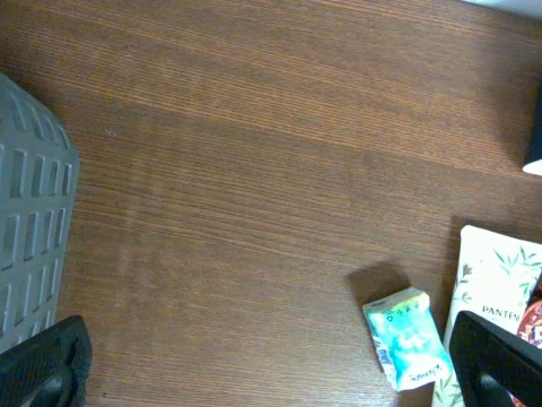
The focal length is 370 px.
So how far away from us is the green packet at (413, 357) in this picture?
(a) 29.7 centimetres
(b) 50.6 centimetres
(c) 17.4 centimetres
a
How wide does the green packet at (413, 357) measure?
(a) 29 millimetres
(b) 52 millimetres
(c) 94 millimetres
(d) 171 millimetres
b
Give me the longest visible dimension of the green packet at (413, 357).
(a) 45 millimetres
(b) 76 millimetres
b
